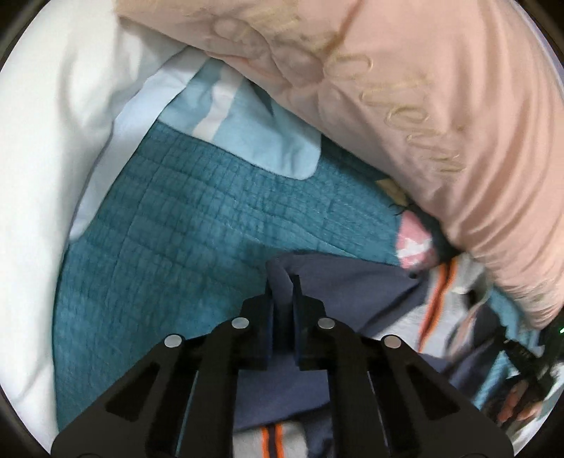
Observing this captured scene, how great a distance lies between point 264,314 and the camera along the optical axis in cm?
8.5

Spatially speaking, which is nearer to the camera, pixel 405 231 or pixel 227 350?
pixel 227 350

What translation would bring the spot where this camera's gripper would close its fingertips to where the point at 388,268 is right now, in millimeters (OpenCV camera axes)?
(82, -3, 25)

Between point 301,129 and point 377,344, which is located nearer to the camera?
point 377,344

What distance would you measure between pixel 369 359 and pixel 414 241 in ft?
0.465

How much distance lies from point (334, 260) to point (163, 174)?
0.414 feet

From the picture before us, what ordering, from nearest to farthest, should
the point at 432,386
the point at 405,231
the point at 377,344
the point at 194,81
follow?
the point at 432,386 < the point at 377,344 < the point at 194,81 < the point at 405,231

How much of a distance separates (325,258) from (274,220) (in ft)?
0.138

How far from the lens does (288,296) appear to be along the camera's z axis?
0.103 m

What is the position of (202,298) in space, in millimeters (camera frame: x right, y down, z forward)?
(-48, 41, 114)

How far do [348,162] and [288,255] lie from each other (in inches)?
3.60

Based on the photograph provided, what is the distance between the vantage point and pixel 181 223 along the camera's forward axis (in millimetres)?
118

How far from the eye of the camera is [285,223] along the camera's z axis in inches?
5.54

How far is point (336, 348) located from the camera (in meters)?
0.064

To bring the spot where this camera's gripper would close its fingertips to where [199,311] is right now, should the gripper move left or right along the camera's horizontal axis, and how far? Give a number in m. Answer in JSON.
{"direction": "left", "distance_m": 0.050}

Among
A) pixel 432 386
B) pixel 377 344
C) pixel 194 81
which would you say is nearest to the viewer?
pixel 432 386

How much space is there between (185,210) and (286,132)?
90 mm

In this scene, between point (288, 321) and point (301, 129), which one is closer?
point (288, 321)

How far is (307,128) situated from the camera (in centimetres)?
14.9

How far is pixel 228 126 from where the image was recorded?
137 millimetres

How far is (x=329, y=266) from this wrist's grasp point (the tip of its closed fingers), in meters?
0.033

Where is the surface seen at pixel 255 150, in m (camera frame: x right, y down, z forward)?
(-0.021, -0.054, 0.141)

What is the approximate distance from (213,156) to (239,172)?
0.068 ft

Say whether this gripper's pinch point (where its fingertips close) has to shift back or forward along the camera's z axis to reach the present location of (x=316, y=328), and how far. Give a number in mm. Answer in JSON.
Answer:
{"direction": "back", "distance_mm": 55}

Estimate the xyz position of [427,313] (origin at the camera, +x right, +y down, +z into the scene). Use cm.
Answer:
(12.2, 7.3, 14.7)

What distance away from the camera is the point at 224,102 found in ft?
0.448

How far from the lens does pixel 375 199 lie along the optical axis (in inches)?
6.57
